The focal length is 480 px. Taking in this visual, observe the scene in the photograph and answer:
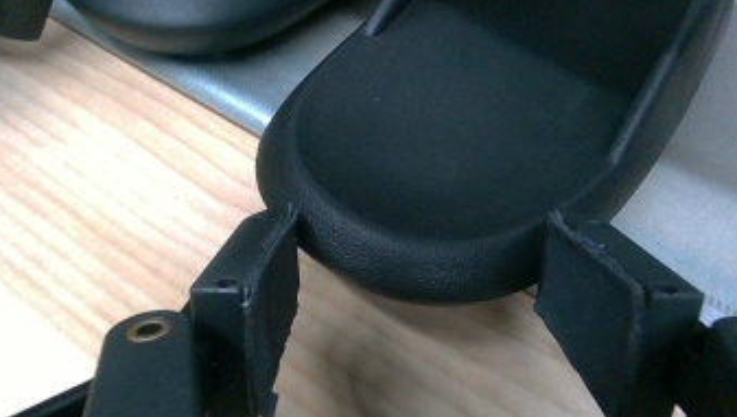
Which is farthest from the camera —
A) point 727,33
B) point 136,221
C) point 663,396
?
point 727,33

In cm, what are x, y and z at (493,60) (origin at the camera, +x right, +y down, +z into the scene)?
(3.7, -4.4, 14.1)

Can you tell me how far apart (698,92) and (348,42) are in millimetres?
148

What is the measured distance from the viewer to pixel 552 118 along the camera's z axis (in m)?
0.123

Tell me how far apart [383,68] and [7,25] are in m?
0.130

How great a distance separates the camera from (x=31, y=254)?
5.21 inches

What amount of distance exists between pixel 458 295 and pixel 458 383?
0.042 meters

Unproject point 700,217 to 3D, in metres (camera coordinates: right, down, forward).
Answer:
(0.108, 0.003, 0.152)

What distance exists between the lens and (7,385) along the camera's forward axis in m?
0.112

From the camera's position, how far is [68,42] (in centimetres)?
18.7

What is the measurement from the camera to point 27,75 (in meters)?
0.175

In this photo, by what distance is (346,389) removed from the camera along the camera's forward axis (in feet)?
0.382

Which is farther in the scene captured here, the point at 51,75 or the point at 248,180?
the point at 51,75

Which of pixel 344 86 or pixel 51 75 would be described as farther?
pixel 51 75

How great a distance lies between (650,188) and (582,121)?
0.190ft

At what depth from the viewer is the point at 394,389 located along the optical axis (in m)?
0.117

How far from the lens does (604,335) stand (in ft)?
0.239

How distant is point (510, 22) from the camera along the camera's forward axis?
5.94 inches

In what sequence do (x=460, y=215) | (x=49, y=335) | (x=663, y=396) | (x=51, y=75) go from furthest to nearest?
1. (x=51, y=75)
2. (x=49, y=335)
3. (x=460, y=215)
4. (x=663, y=396)

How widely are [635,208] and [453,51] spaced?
0.254 feet

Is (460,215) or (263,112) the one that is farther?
(263,112)

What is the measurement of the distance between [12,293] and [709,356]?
154mm

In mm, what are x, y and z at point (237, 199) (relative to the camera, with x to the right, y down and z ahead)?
(-41, -3, 148)
